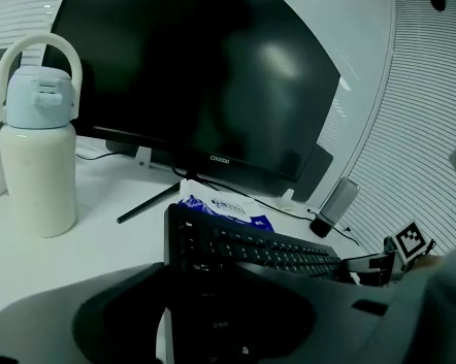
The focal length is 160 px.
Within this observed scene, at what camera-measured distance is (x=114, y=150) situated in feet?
1.094

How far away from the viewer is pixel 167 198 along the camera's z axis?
29.3 centimetres

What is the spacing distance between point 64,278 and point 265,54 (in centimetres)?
43.5

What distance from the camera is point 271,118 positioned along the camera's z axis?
318mm

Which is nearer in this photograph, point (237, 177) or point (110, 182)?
point (110, 182)

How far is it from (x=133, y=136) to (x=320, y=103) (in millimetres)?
458

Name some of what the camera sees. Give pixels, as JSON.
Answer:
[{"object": "white bottle", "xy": [39, 161]}]

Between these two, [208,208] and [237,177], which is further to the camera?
[237,177]

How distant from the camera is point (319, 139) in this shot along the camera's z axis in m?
0.636

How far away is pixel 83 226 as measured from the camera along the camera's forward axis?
146 millimetres

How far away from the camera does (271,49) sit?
0.799ft

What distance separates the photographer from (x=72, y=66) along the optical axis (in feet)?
0.288

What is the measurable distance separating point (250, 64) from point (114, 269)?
0.365 meters

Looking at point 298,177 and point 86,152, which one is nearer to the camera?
point 86,152

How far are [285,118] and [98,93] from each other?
0.355 m

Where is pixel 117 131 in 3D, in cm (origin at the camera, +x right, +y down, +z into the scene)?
(-15.0, -7.3, 17.7)

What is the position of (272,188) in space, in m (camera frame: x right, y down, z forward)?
(0.170, 0.023, 0.592)

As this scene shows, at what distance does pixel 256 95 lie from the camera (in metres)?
0.274
